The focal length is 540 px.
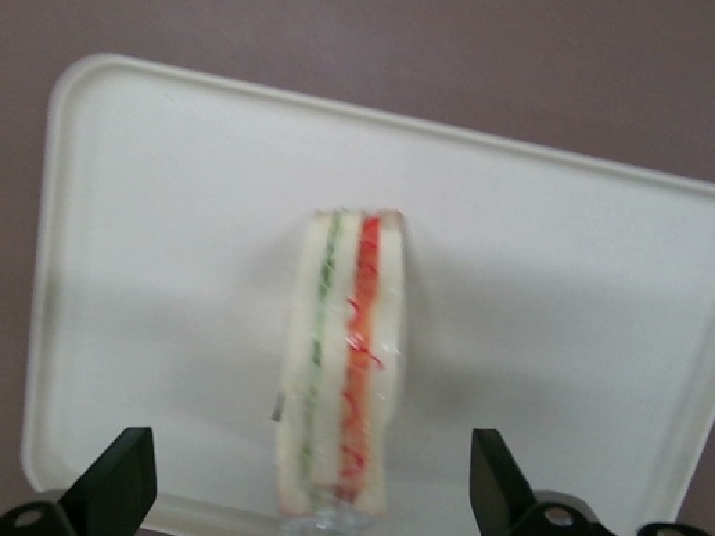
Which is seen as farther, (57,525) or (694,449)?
(694,449)

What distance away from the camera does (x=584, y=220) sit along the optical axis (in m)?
0.284

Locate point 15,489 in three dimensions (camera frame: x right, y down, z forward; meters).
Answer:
(-0.216, 0.140, 0.338)

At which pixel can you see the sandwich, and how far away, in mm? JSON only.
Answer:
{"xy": [342, 374], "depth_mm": 233}

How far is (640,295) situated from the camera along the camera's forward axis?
0.290 metres

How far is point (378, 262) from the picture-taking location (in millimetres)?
256

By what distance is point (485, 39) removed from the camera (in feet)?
0.880

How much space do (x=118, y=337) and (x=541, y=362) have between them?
24.2 centimetres

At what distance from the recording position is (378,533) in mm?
330

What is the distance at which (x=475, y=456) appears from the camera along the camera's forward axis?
141 millimetres

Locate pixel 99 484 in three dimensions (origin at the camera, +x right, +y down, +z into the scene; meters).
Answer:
(-0.057, 0.048, 0.118)

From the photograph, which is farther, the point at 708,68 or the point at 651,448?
the point at 651,448

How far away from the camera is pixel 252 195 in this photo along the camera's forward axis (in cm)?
29.0

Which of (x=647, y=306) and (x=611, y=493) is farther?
(x=611, y=493)

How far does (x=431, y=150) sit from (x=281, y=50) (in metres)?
0.093

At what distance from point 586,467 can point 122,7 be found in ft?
1.181

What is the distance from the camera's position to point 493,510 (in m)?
0.123

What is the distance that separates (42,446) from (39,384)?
4.0 centimetres
